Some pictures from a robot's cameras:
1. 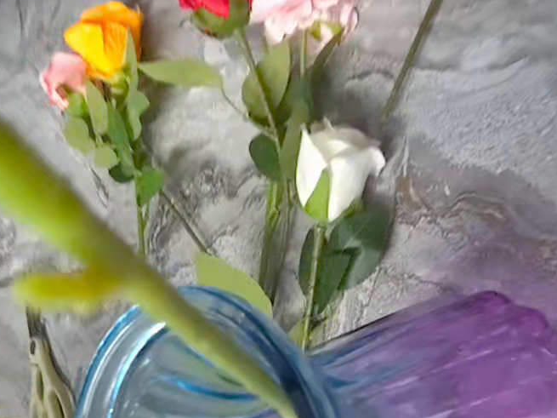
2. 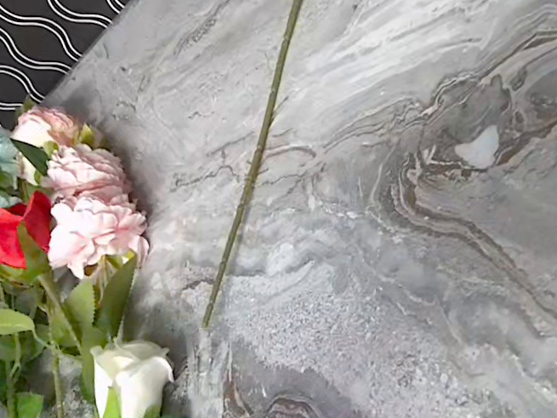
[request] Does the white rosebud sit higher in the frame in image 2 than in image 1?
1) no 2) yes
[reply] 1)
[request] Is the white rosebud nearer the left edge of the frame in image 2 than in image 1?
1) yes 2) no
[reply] 1)
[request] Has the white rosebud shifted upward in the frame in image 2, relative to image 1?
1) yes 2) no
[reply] 2)
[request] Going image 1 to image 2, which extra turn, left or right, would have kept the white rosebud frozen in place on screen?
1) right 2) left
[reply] 2)
